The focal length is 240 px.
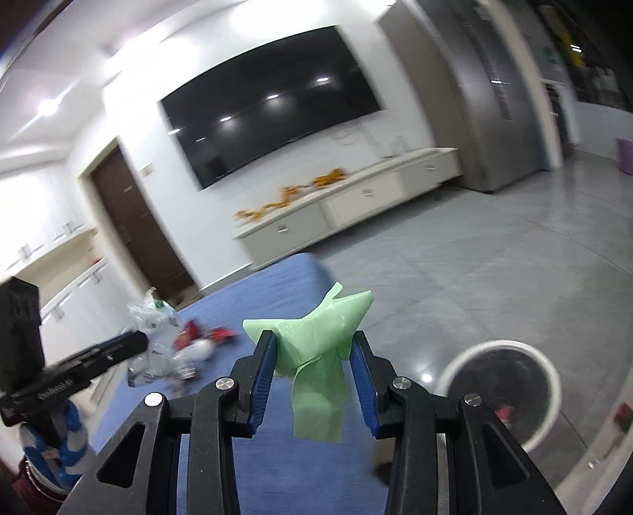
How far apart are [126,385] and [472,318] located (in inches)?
43.69

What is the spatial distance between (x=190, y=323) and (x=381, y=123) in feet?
6.509

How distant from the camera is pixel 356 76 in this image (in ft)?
4.577

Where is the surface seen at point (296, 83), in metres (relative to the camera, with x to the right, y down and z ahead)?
(-0.120, -1.428, 1.387)

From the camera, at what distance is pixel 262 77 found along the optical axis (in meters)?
1.326

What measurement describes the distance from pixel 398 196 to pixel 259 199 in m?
1.051

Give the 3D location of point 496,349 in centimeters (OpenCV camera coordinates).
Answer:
(37.0, 14.8, 36.9)

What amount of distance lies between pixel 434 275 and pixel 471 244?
322 millimetres

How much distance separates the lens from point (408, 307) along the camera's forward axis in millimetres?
955

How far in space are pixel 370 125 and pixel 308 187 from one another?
2.458 ft

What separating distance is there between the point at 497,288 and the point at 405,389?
1004 mm

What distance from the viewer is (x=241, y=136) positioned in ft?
4.973

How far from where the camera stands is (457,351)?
668 mm

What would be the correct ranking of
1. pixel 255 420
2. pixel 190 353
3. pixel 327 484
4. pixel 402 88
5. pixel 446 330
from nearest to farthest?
pixel 255 420 < pixel 327 484 < pixel 190 353 < pixel 446 330 < pixel 402 88

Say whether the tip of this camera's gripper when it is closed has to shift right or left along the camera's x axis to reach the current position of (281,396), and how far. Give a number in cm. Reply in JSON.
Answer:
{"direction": "left", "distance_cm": 3.8}

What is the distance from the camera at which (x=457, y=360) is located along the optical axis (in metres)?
0.394

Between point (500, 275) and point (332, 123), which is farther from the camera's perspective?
point (332, 123)

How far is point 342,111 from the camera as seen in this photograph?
152.7 cm

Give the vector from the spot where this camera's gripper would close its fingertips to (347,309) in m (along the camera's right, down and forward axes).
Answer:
(0.018, -0.018, 0.002)

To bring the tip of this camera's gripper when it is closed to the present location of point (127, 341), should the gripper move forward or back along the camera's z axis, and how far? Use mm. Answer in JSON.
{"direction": "forward", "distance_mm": 22}

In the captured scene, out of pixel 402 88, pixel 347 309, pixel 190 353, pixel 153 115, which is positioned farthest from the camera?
pixel 402 88

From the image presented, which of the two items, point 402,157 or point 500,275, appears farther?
point 402,157

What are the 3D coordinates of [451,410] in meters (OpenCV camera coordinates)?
(0.046, 0.045, 0.063)

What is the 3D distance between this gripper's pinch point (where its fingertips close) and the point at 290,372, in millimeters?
21

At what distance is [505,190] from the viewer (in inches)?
53.55

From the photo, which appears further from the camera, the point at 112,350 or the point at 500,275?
the point at 500,275

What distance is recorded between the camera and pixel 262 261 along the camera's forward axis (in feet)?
5.580
